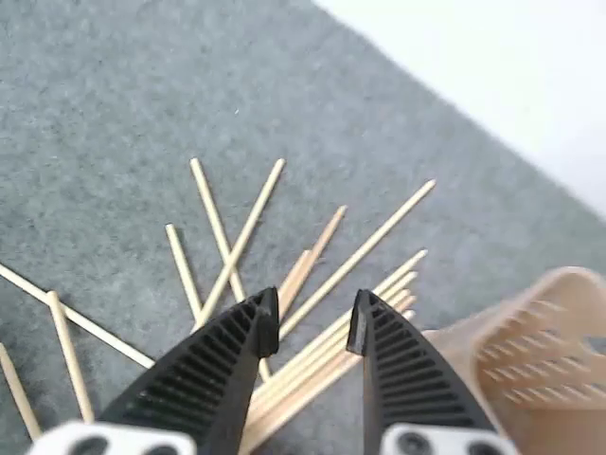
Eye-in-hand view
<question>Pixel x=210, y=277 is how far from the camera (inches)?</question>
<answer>About 12 inches</answer>
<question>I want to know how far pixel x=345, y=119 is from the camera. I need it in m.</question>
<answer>About 0.36 metres</answer>
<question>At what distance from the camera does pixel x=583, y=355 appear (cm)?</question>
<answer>About 22 centimetres</answer>
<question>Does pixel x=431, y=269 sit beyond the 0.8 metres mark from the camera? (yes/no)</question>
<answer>No</answer>
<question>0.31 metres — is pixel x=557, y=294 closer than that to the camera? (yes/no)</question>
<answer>Yes</answer>
